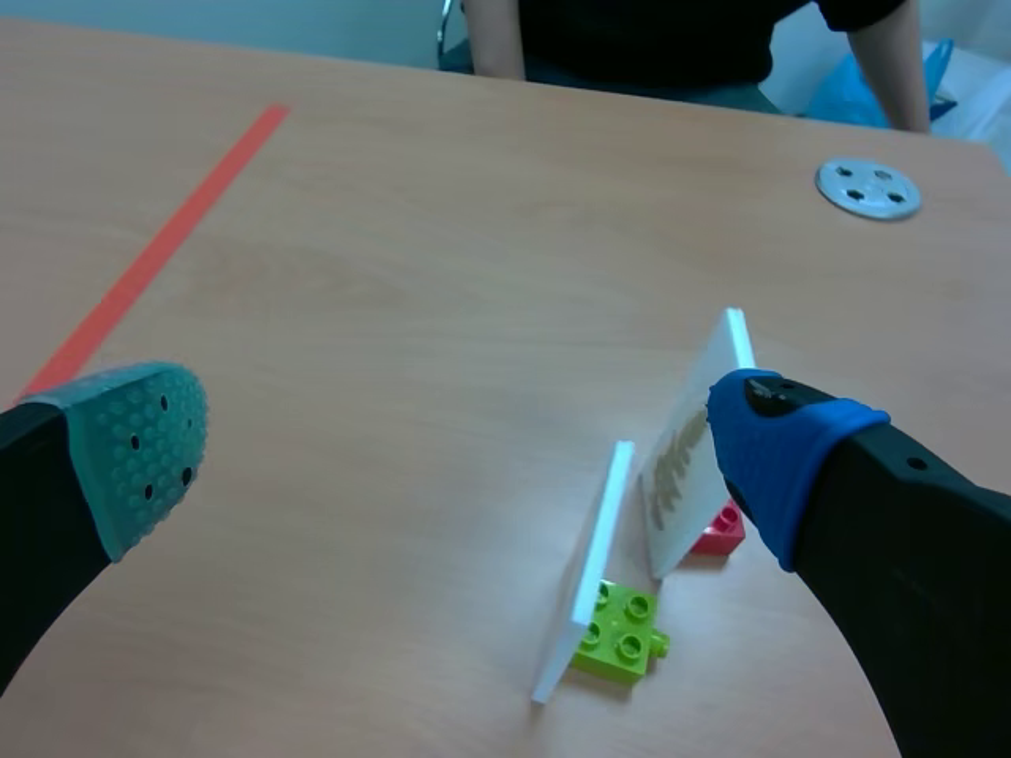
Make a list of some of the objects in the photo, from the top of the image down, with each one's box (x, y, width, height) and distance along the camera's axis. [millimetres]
1. red tape strip: [21, 104, 268, 292]; 338 mm
2. light blue round disc: [815, 156, 106, 65]; 470 mm
3. red toy block: [690, 501, 56, 55]; 273 mm
4. green toy block: [570, 581, 100, 104]; 242 mm

